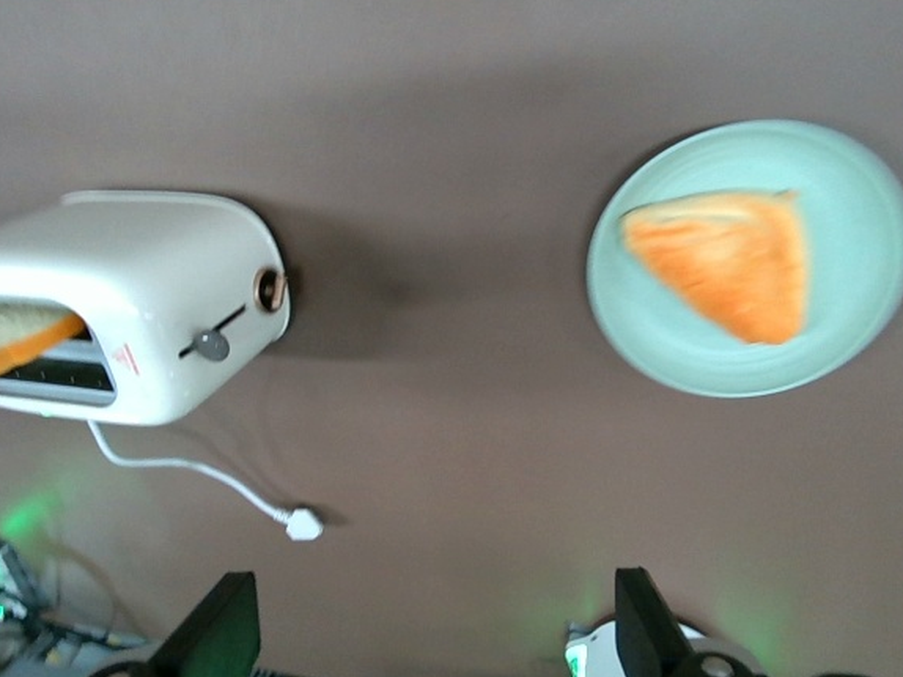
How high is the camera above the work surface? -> around 43.5 cm
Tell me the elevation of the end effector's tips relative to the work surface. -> around 33.6 cm
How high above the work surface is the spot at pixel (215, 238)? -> around 6.4 cm
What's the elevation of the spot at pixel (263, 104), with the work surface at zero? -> around 0.0 cm
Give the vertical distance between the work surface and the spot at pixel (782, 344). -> around 2.3 cm
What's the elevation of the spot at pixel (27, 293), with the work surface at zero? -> around 16.4 cm
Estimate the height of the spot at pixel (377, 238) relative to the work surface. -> around 0.0 cm
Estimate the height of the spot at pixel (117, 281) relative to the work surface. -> around 14.9 cm
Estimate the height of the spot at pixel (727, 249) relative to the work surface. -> around 4.1 cm
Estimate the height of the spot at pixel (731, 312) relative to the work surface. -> around 3.7 cm
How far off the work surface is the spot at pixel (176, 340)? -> around 14.6 cm
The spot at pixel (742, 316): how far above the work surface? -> around 3.6 cm
